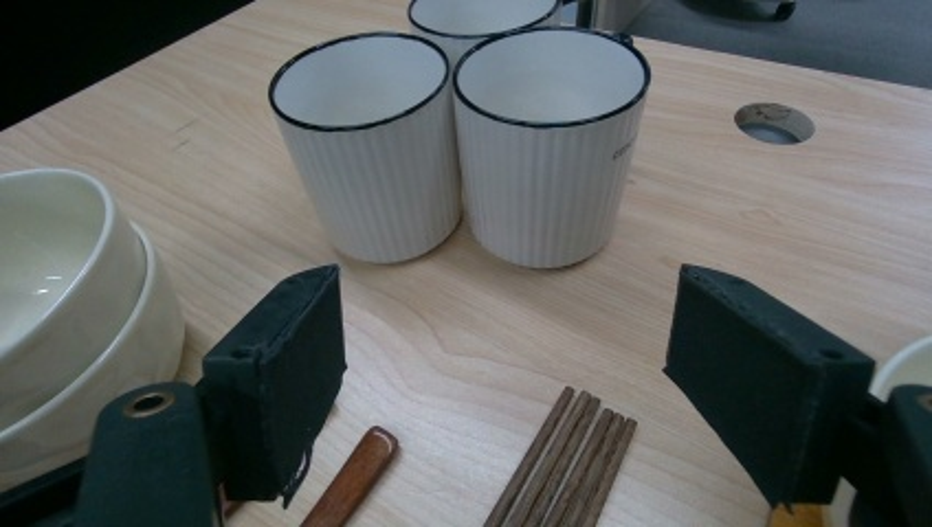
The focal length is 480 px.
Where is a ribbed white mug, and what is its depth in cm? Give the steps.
Position in the image: (361, 95)
Endpoints: (343, 38), (420, 253)
Span in pixels = sqrt((420 - 343)**2 + (253 - 38)**2) = 228 px
Physical span ~ 12.2 cm
Depth = focal length * physical span / span in pixels = 480 * 12.2 / 228 = 25.7 cm
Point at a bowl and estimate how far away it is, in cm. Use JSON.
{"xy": [73, 255], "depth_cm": 22.1}
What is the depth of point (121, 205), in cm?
33.0
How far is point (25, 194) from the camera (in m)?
0.210
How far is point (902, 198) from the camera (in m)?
0.274
